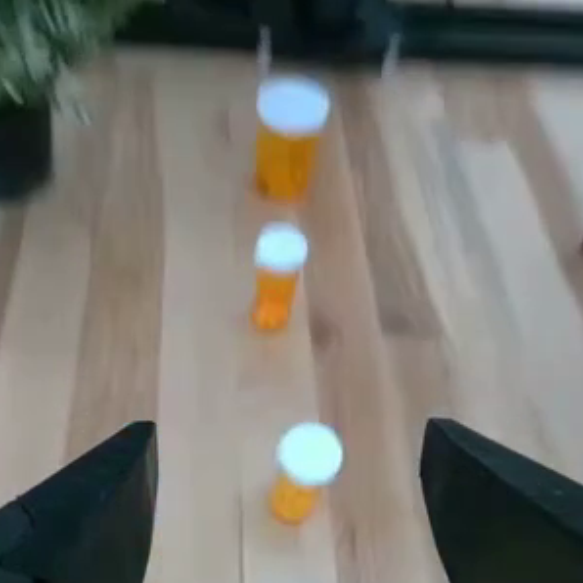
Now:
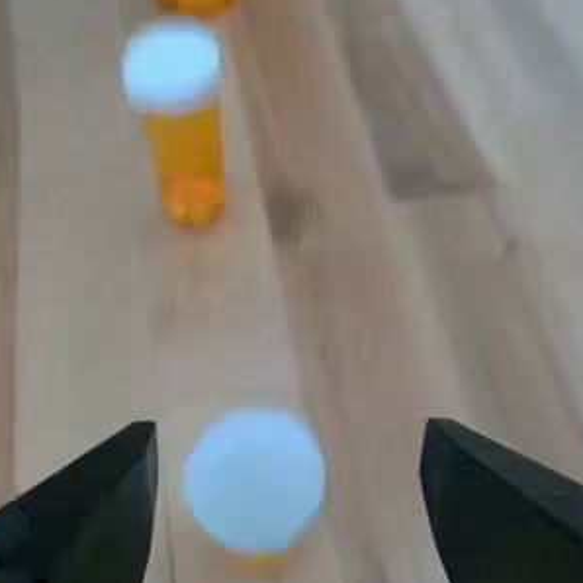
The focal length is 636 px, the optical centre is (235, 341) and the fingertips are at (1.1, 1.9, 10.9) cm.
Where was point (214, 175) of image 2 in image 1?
[286, 303]
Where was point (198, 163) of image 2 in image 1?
[281, 298]
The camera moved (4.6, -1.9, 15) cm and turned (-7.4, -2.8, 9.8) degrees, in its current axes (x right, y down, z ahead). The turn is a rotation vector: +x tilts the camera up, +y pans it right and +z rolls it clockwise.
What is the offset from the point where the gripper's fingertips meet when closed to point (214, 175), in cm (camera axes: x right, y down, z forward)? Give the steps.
In image 1: (286, 303)
Lens distortion: small
Without the rotation = (286, 303) rotated by (7.4, 2.8, -9.8) degrees = (304, 208)
Parallax in x = 304 - 214 = 90 px
Pixels from centre = 304 - 235 = 69 px
Depth = (focal length × move right - pixels from centre × move ahead) / parallax = (636 × 4.6 - 69 × 15) / 90 = (2925.6 - 1035) / 90 = 1890.6 / 90 = 21.0 cm
Right of the camera = (x - centre x) × depth / focal length = (214 - 235) × 21.0 / 636 = -0.7 cm
Down from the camera = (y - centre y) × depth / focal length = (175 - 341) × 21.0 / 636 = -5.5 cm
Offset = (right, down, depth) - fingertips = (-0.7, -5.5, 21.0) - (1.1, 1.9, 10.9) = (-1.8, -7.4, 10.1) cm
Is that point where the fingertips would close? no
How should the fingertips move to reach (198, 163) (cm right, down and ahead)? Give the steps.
In image 1: (281, 298)
Lens distortion: small
Without the rotation = (281, 298) rotated by (7.4, 2.8, -9.8) degrees = (298, 204)
Parallax in x = 298 - 198 = 100 px
Pixels from centre = 298 - 235 = 63 px
Depth = (focal length × move right - pixels from centre × move ahead) / parallax = (636 × 4.6 - 63 × 15) / 100 = (2925.6 - 945) / 100 = 1980.6 / 100 = 19.8 cm
Right of the camera = (x - centre x) × depth / focal length = (198 - 235) × 19.8 / 636 = -1.2 cm
Down from the camera = (y - centre y) × depth / focal length = (163 - 341) × 19.8 / 636 = -5.5 cm
Offset = (right, down, depth) - fingertips = (-1.2, -5.5, 19.8) - (1.1, 1.9, 10.9) = (-2.3, -7.4, 8.9) cm
Is that point where the fingertips would close? no
